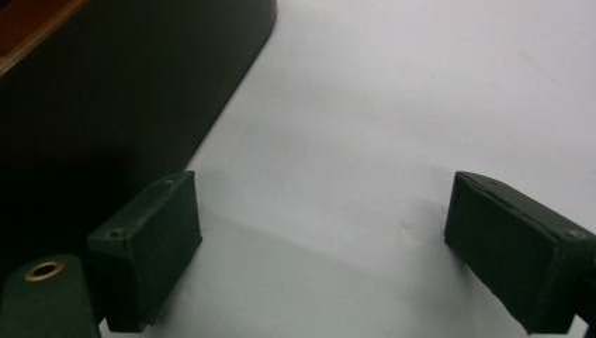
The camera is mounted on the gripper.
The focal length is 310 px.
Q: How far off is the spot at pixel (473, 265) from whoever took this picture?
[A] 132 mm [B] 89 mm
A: B
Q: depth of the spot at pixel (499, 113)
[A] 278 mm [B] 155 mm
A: B
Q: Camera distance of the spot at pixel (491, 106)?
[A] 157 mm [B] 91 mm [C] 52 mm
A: A
